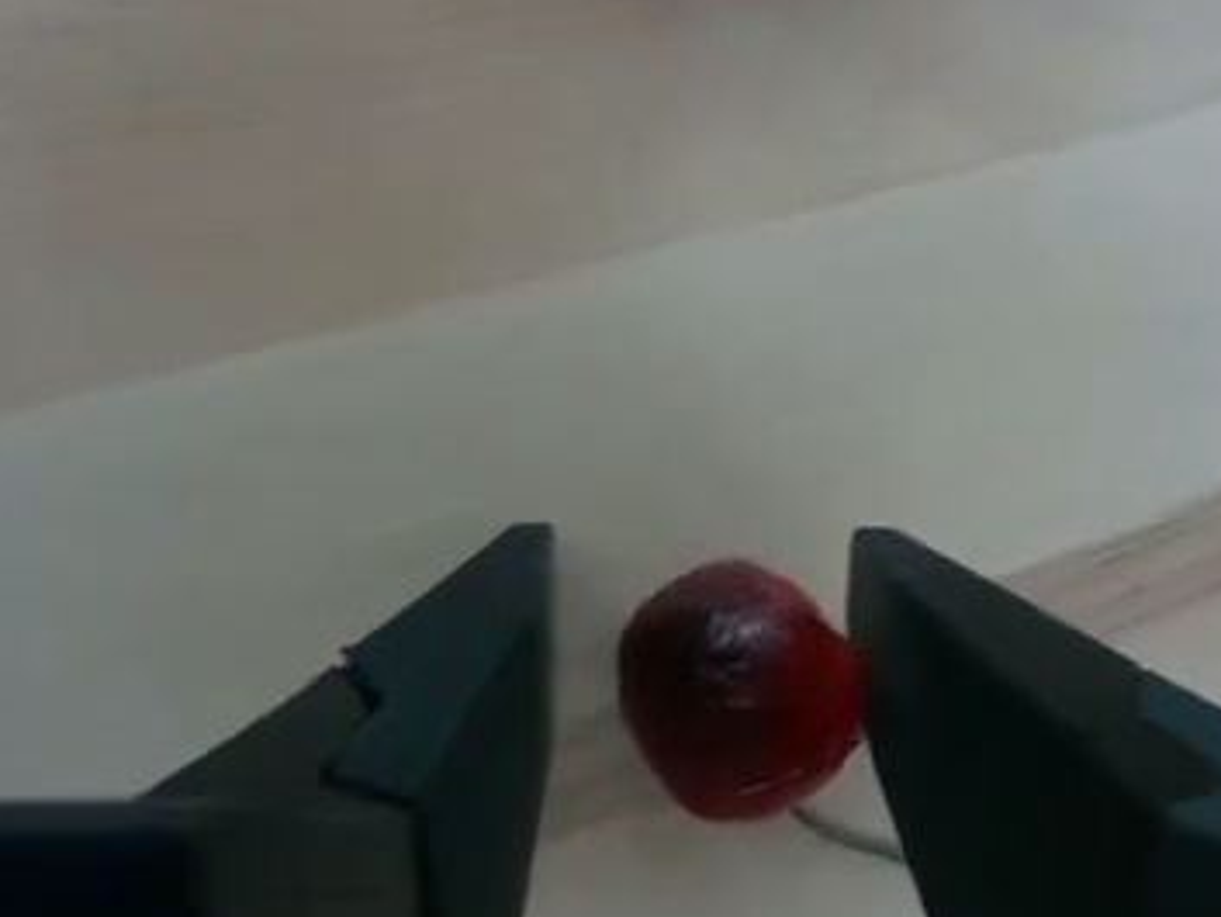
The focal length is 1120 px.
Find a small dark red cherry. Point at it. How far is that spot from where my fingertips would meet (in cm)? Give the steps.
Where the fingertips would meet: pixel (708, 574), depth ≈ 11.0 cm
Small dark red cherry: pixel (738, 686), depth ≈ 9.5 cm
Forward = object depth − fingertip depth = 9.5 − 11.0 = -1.5 cm
Right of the fingertips ≈ 0.1 cm
Down from the fingertips ≈ 0.7 cm
Distance = √(forward² + right² + down²) = √((-1.5)² + 0.1² + 0.7²) = 1.7 cm
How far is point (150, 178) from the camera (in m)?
0.099
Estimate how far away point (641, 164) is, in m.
0.109
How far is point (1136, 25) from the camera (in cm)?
12.0
